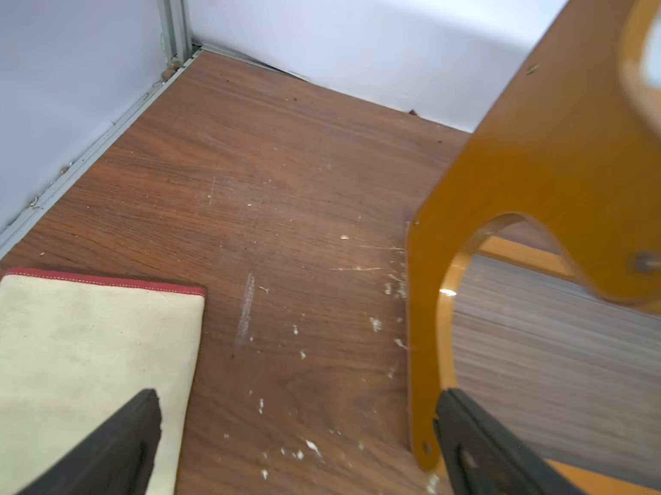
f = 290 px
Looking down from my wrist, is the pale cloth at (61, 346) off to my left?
yes
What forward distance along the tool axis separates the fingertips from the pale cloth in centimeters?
7 centimeters
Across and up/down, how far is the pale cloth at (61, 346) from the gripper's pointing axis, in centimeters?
left: 14 centimeters; down: 4 centimeters
